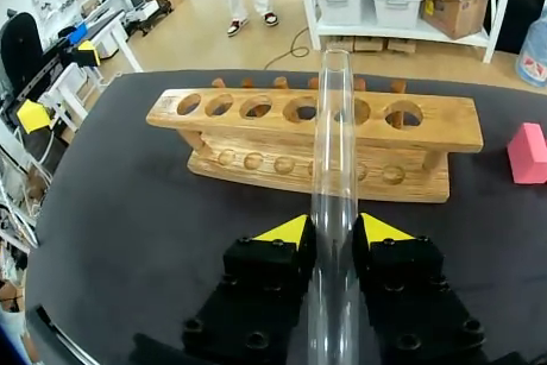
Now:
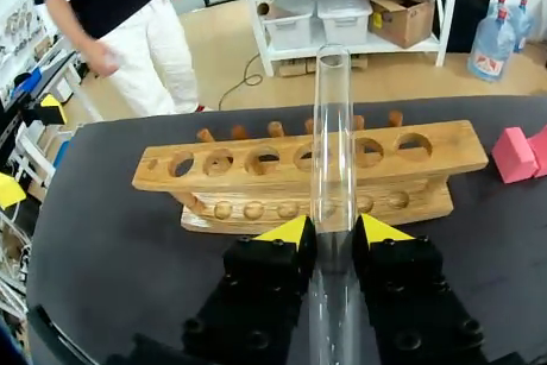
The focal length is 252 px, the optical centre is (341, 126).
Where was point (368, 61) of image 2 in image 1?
[415, 47]
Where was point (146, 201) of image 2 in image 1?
[163, 144]
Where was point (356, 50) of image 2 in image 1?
[404, 35]
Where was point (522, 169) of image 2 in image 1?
[536, 171]
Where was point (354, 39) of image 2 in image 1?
[404, 24]
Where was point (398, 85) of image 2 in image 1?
[443, 75]
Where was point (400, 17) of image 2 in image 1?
[451, 7]
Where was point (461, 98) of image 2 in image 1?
[488, 87]
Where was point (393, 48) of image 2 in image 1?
[441, 37]
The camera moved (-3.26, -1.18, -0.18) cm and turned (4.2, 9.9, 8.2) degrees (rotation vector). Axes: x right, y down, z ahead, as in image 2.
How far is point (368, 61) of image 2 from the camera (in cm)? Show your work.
Same point in image 1: (415, 47)
Lens distortion: too large to triangulate
Depth ≈ 164.1 cm
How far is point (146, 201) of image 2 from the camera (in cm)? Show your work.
Same point in image 1: (163, 144)
Lens distortion: too large to triangulate
Depth ≈ 20.7 cm
